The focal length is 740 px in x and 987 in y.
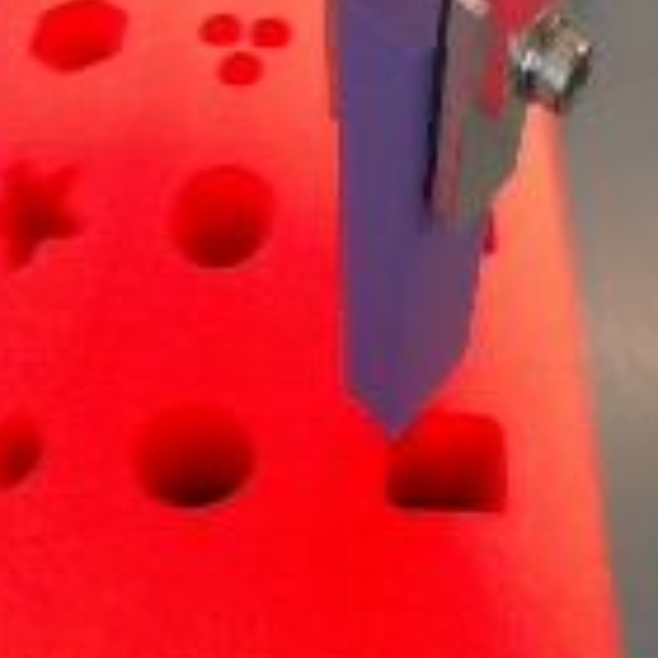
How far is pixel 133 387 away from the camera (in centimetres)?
23.2

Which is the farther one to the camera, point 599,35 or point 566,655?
point 599,35

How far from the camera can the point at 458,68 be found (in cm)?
11.3

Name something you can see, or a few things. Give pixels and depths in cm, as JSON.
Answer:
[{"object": "star", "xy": [21, 223], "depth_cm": 27.2}, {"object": "red block", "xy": [68, 571], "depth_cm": 20.8}]

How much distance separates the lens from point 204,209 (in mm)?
278

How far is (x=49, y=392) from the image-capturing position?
23.1cm

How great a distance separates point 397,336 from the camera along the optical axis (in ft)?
0.54

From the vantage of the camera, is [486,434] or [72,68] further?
[72,68]

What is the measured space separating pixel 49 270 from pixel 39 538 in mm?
71

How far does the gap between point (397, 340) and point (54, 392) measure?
119mm

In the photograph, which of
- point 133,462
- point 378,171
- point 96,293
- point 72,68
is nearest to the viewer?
point 378,171

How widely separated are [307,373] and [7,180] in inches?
4.87

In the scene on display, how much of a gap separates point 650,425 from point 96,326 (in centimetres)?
20.9

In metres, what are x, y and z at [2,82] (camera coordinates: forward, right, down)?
(0.286, -0.125, -0.071)

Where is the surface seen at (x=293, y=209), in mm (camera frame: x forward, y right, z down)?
(262, -12, -32)

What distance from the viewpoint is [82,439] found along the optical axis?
0.22 metres

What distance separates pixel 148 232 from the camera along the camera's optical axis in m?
0.26

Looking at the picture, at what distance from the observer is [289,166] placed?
271 mm
